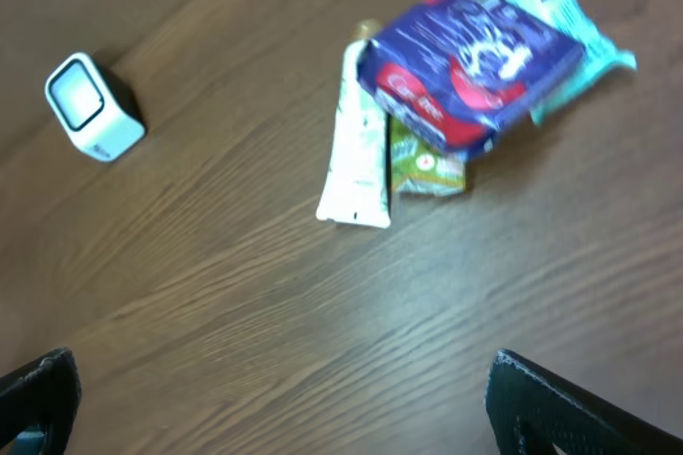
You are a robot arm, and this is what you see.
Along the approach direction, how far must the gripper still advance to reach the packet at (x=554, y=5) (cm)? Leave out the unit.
34.2
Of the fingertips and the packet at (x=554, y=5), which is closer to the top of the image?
the packet at (x=554, y=5)
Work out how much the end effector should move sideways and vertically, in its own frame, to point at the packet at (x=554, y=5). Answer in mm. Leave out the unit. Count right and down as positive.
239, -88
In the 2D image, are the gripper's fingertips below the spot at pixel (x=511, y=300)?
yes
